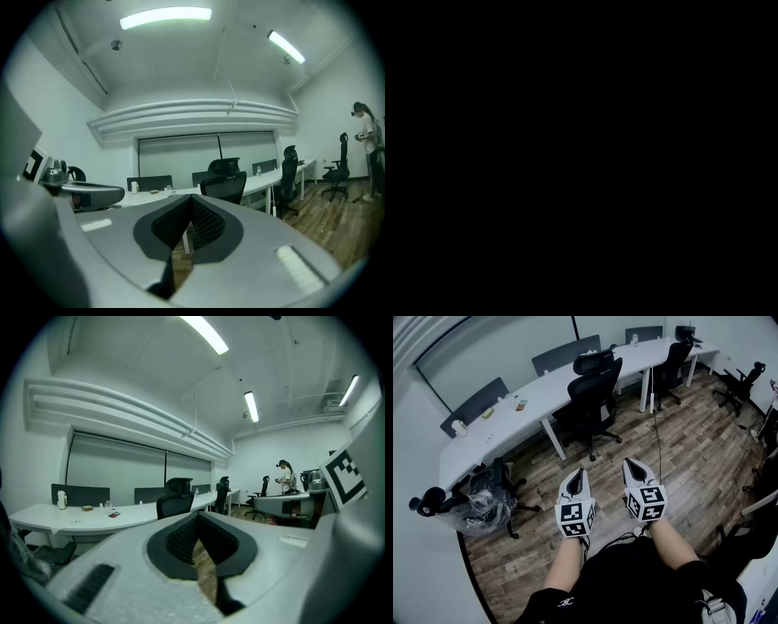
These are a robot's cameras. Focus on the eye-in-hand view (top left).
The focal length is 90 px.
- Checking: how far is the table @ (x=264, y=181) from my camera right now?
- 1.07 m
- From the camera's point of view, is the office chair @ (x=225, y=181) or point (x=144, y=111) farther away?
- point (x=144, y=111)
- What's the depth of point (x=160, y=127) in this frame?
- 1.66 m
